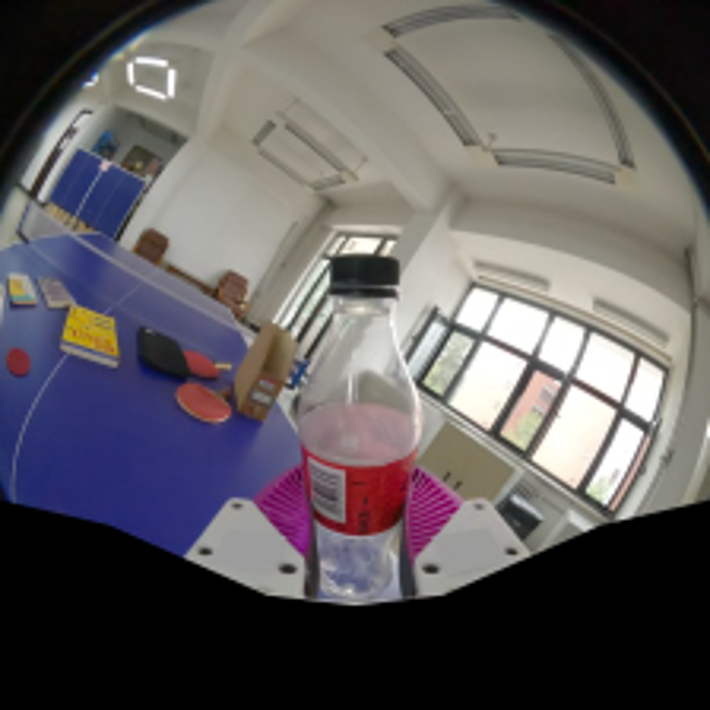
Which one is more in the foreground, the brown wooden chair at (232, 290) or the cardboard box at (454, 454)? cardboard box
